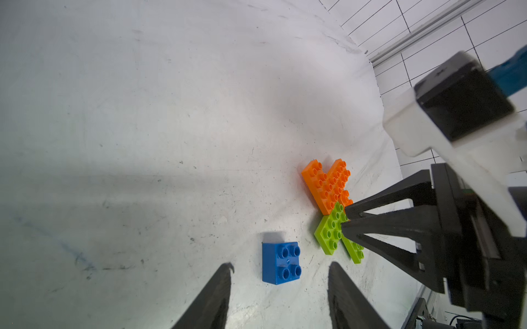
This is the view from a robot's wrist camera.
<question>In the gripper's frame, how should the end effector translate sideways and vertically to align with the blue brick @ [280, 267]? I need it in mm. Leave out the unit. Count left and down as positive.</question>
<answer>(-10, 64)</answer>
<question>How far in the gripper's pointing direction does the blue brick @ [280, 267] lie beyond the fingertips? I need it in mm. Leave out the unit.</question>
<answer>47</answer>
